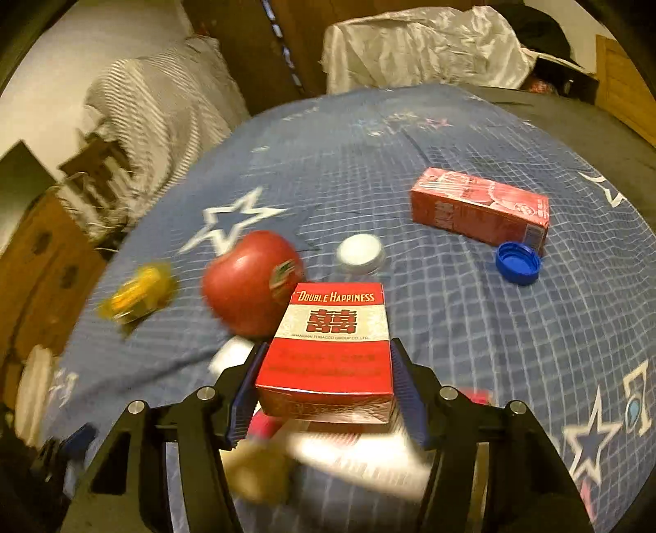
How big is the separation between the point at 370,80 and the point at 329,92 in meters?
0.22

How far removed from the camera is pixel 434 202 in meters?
0.18

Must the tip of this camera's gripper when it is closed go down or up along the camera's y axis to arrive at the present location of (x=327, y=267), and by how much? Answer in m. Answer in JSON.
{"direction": "up", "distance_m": 0.047}

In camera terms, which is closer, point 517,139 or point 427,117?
point 517,139

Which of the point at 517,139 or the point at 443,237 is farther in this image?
the point at 517,139

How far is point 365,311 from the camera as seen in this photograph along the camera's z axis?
121mm

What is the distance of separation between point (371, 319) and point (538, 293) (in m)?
0.13

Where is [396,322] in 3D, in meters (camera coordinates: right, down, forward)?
(0.043, 0.026, 0.152)

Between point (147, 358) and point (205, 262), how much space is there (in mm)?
120

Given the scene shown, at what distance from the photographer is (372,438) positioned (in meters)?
0.09

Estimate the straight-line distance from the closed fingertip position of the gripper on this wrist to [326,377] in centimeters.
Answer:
4.1

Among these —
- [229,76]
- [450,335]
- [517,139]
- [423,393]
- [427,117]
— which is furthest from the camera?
[229,76]

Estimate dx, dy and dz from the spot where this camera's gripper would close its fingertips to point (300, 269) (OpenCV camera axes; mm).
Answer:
(-18, -44, 37)

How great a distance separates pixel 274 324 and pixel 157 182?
122.6cm

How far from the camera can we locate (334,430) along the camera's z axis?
0.10m

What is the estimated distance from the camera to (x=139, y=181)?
2.981ft

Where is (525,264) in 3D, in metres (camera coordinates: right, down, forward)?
(0.146, -0.012, 0.142)

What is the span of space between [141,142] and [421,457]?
1.48 meters

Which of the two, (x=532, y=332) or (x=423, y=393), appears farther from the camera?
(x=532, y=332)

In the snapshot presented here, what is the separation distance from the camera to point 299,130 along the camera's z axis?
1.695 ft

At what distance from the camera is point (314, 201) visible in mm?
276

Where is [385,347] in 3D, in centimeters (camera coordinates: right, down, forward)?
(2.4, 2.8, 9.9)

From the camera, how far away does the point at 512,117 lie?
0.37 metres

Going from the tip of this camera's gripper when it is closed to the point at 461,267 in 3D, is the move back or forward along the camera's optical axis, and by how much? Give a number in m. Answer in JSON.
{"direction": "forward", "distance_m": 0.036}

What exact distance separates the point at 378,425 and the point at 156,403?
6.37 inches

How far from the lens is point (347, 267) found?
19.2 centimetres

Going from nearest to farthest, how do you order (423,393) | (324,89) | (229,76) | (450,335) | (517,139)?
1. (423,393)
2. (450,335)
3. (517,139)
4. (324,89)
5. (229,76)
